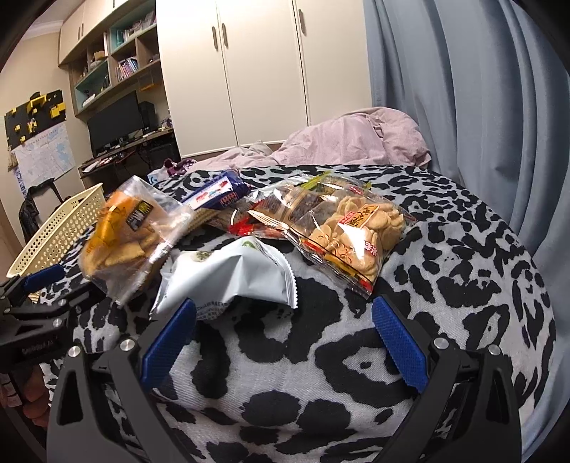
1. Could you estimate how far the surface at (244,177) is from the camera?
Looks like 13.7 in.
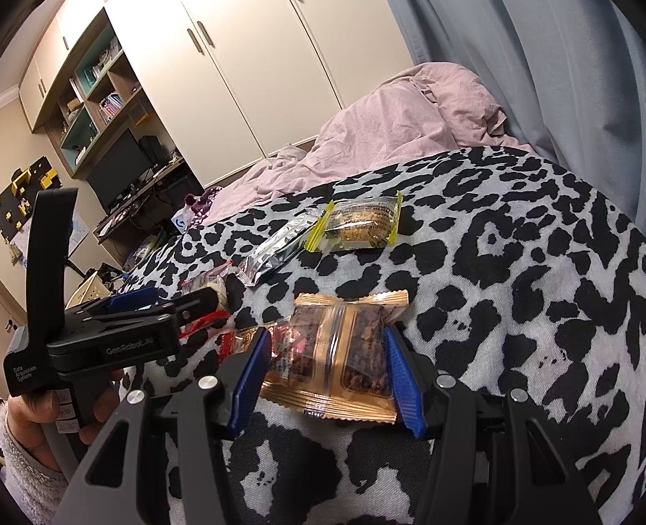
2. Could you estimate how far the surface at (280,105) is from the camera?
Looks like 40.9 in.
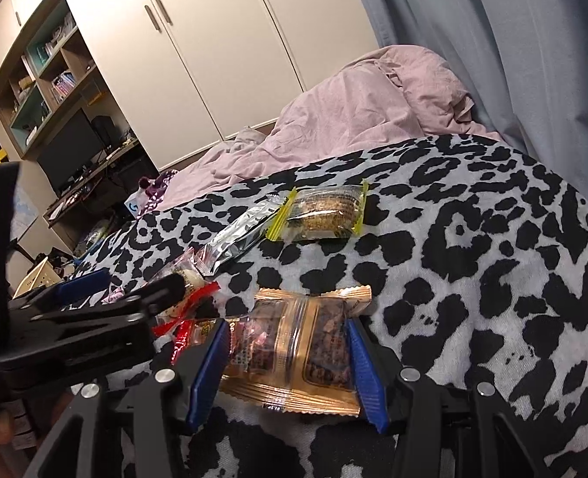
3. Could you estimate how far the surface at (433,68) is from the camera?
Looks like 23.5 in.
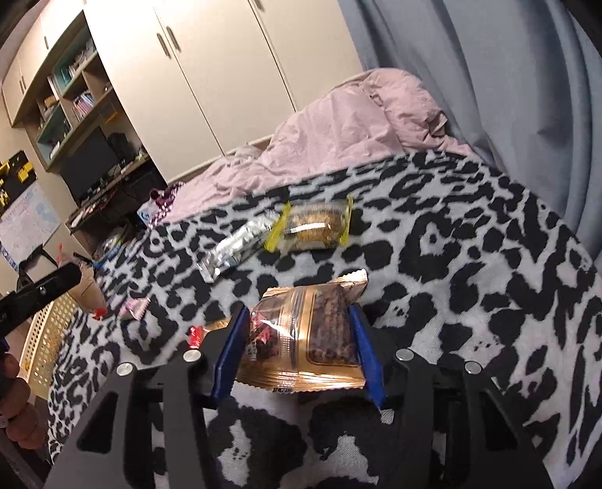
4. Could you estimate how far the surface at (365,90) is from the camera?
Looks like 30.0 in.
